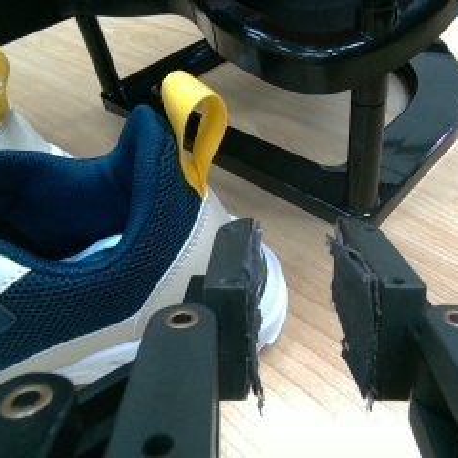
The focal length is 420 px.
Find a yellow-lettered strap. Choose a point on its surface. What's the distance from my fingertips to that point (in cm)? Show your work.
Where the fingertips would meet: pixel (293, 252), depth: about 11.2 cm
Yellow-lettered strap: pixel (184, 90), depth: about 12.9 cm
Ahead = object depth - fingertip depth = 12.9 - 11.2 = 1.7 cm
Right of the fingertips: about -3.3 cm
Down from the fingertips: about -5.0 cm
Straight-line distance = sqrt(ahead^2 + right^2 + down^2) = sqrt(1.7^2 + (-3.3)^2 + (-5.0)^2) = 6.2 cm
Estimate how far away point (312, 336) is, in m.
0.190
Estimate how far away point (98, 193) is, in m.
0.172
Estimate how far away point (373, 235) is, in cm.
9.5
